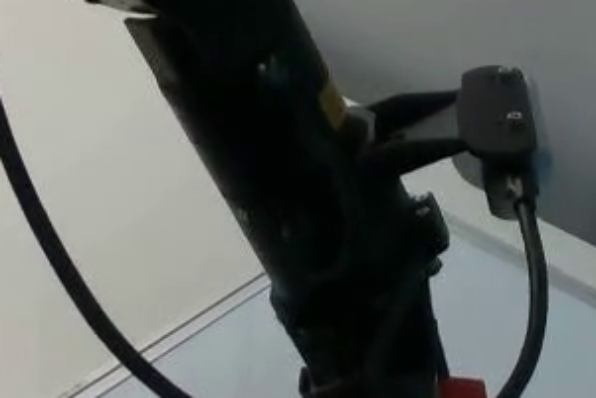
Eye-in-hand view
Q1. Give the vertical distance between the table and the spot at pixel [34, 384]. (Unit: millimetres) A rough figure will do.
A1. Its height is 0 mm.

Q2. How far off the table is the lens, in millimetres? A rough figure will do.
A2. The camera is at 461 mm.

